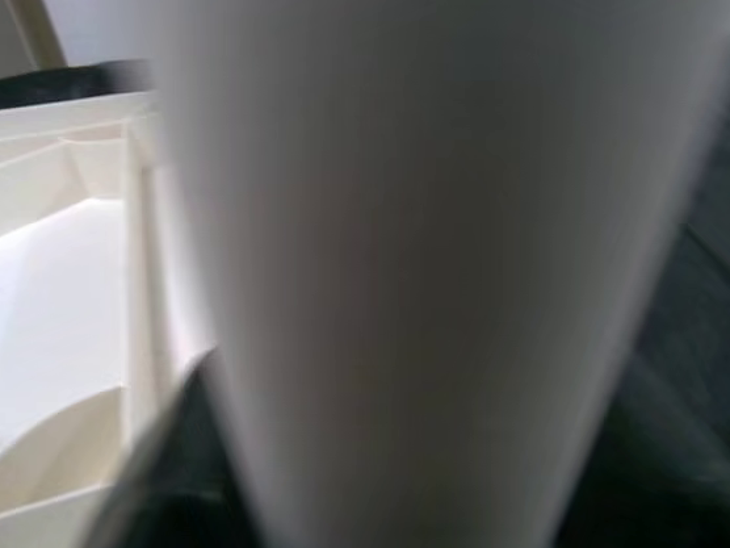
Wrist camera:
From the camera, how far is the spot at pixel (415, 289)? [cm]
5.1
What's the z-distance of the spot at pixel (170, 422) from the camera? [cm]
6.5
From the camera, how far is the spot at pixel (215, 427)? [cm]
6.3
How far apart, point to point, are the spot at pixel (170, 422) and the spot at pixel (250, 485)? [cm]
1.3
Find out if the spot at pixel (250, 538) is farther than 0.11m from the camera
no
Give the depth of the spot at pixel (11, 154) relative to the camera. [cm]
31.8
